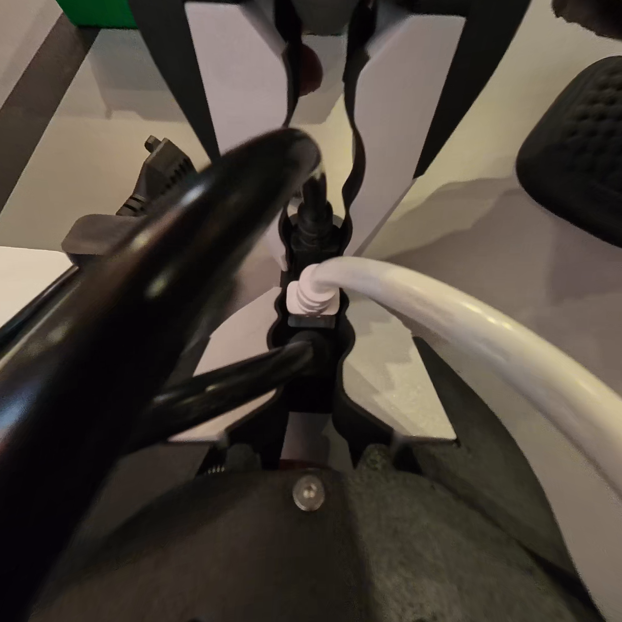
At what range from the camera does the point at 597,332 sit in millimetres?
168

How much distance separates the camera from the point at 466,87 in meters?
0.073

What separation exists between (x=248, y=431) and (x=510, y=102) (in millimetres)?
336

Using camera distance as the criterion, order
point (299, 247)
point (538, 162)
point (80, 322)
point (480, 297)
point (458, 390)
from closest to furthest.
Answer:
point (80, 322)
point (458, 390)
point (299, 247)
point (480, 297)
point (538, 162)

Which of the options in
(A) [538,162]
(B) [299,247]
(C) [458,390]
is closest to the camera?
(C) [458,390]

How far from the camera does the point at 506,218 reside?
19.5 cm

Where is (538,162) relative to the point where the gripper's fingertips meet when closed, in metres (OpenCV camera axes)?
(0.172, -0.101, 0.054)

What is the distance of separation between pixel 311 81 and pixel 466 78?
2.81 inches

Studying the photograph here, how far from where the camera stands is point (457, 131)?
0.728ft

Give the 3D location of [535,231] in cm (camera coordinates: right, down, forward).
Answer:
(16.5, -5.8, 19.2)

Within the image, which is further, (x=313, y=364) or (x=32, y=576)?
(x=313, y=364)

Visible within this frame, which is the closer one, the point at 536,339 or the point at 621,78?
the point at 536,339

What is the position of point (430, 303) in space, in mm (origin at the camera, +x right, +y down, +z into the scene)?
(21, -1, 47)

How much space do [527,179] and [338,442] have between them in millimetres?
237

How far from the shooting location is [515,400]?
0.508 ft

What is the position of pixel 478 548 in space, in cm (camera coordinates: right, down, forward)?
(2.7, 3.9, 4.2)

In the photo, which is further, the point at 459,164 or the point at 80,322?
the point at 459,164

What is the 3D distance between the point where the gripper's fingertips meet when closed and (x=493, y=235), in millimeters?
149

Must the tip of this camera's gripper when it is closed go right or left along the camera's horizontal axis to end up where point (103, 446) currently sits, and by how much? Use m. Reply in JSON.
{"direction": "left", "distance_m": 0.023}

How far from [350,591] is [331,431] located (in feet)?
0.372

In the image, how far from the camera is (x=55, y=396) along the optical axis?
2.5 cm

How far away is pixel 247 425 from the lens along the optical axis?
0.215 ft

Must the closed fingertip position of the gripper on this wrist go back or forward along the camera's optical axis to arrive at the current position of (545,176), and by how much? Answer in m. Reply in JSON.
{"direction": "forward", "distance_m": 0.051}

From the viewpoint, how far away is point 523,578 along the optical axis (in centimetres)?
3.9

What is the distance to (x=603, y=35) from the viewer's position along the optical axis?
144 mm

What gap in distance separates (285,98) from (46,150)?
0.252 m
